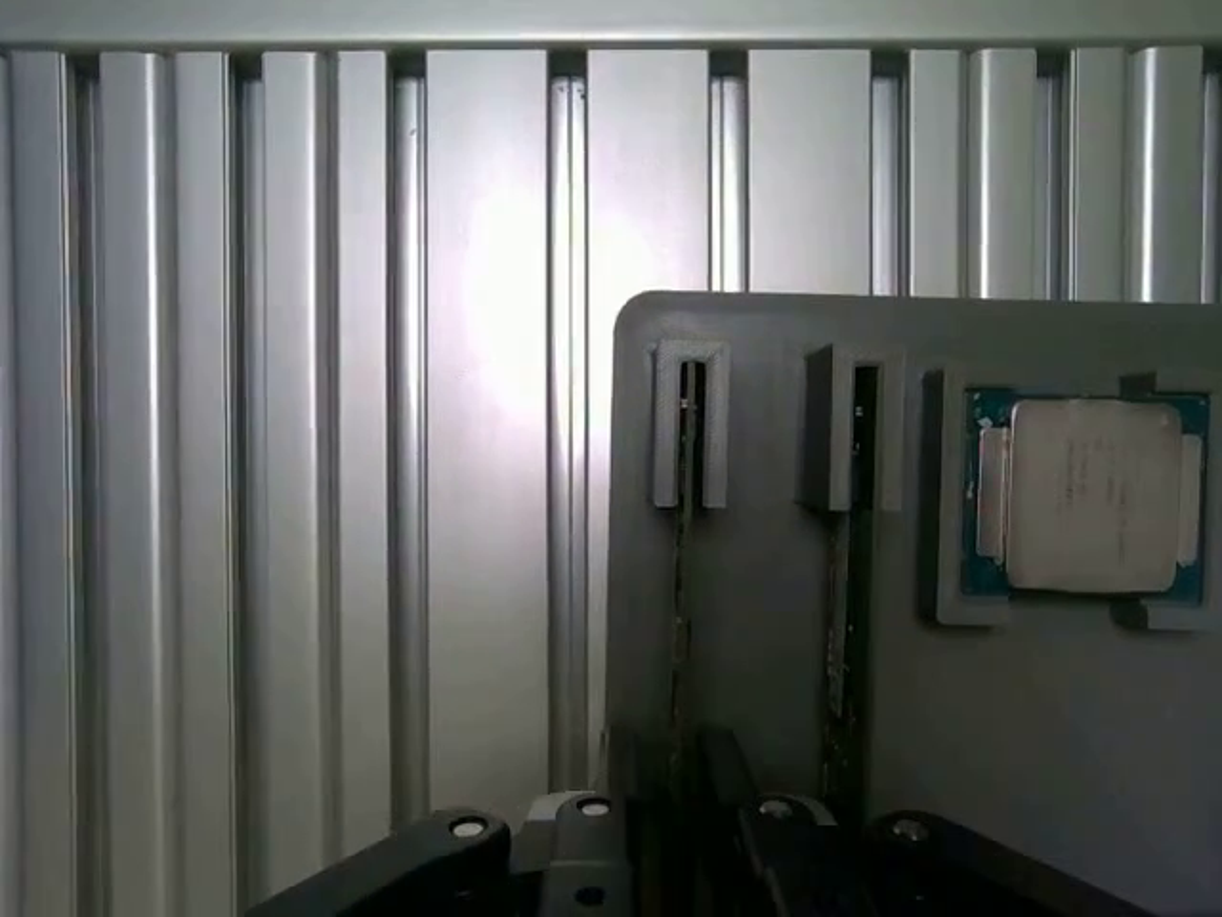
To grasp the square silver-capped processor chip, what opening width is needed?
approx. 1.5 inches
